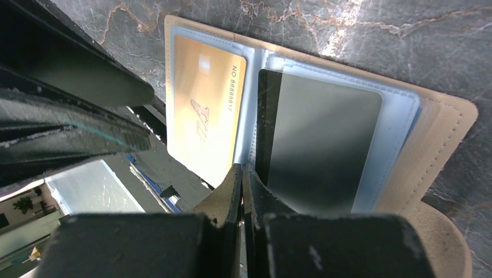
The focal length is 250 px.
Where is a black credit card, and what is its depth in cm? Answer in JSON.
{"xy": [318, 115], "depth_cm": 11.1}
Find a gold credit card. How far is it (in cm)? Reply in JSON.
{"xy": [209, 68], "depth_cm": 14.5}
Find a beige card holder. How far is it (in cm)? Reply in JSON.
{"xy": [449, 113], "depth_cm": 8.3}
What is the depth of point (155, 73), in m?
0.19
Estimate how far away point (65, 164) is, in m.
0.12
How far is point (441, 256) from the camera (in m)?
0.10
